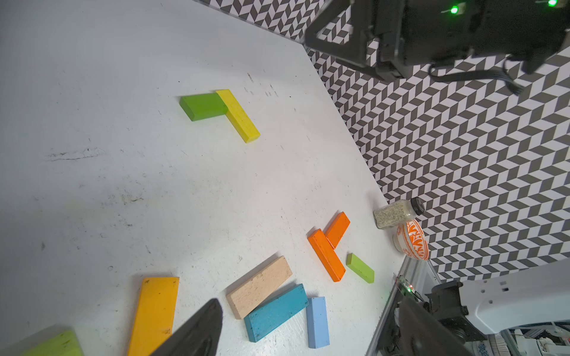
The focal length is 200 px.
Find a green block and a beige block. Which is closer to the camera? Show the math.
Green block: pixel (202, 105), depth ≈ 29.8 cm
Beige block: pixel (246, 297), depth ≈ 24.0 cm
Comparison: 24.0 < 29.8
Answer: beige block
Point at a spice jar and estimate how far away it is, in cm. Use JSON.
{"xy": [400, 211], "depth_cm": 48.6}
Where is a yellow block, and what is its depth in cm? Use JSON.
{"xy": [159, 289], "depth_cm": 18.8}
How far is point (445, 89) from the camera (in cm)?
52.5
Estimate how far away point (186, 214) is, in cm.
24.2
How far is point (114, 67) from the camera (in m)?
0.251
